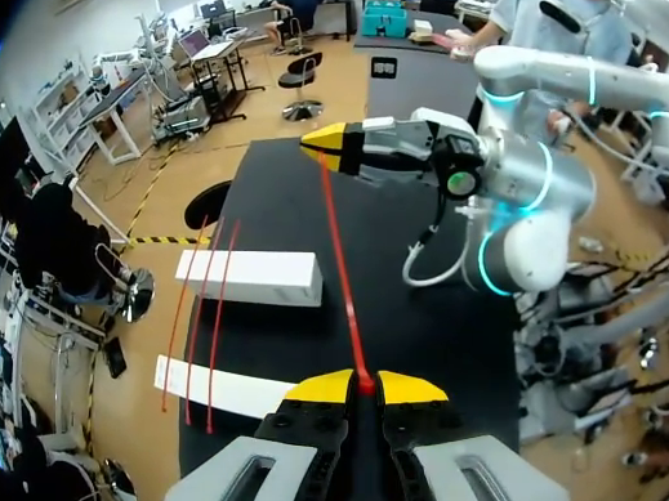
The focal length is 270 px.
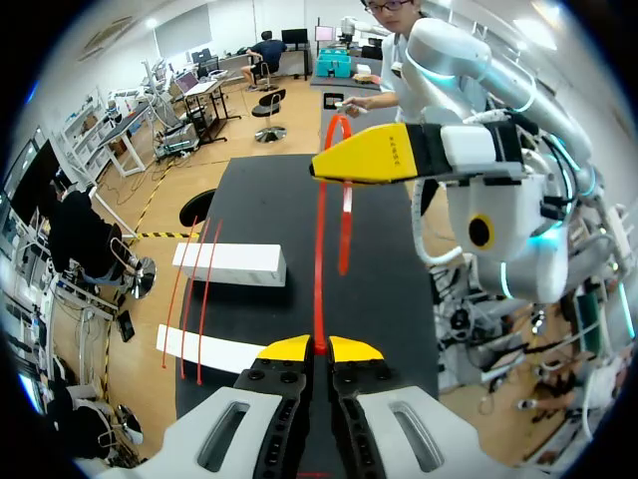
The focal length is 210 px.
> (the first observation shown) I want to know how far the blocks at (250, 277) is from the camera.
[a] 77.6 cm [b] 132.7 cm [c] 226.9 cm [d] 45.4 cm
d
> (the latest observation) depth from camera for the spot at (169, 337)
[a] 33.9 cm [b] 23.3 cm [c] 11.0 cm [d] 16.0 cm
a
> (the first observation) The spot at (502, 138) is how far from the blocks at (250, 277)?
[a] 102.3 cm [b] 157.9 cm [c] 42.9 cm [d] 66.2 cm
c
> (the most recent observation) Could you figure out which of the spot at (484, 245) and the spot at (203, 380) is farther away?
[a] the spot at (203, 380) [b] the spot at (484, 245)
a
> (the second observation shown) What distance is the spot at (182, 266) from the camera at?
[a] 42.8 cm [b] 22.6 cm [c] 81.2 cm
a
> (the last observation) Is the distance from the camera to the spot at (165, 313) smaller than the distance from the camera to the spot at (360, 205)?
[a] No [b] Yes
a
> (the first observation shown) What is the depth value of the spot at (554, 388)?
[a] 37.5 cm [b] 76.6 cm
b
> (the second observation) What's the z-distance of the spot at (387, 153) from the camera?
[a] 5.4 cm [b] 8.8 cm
b
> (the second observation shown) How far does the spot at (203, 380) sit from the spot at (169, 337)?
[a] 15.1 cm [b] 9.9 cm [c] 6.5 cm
a
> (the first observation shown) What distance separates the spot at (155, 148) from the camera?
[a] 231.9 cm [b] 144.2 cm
a
